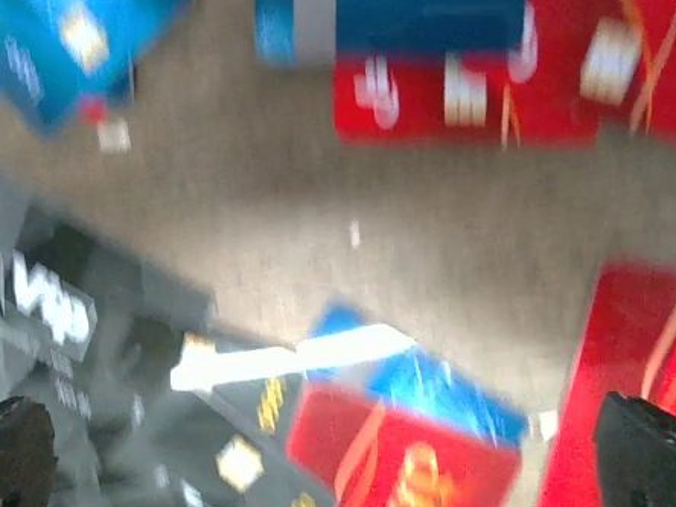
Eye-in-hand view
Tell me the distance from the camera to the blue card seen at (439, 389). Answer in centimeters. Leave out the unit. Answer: 14.2
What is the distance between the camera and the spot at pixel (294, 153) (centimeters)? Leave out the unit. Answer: 13.1
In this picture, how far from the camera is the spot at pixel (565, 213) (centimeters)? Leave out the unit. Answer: 12.6
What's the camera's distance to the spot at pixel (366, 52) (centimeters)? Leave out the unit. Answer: 12.0
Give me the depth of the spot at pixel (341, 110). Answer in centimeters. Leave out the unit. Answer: 12.7
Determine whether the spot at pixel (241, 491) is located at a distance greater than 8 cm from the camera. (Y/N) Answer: Y
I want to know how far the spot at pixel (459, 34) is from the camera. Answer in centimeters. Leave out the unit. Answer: 11.6
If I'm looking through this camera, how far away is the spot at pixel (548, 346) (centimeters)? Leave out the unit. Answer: 13.5
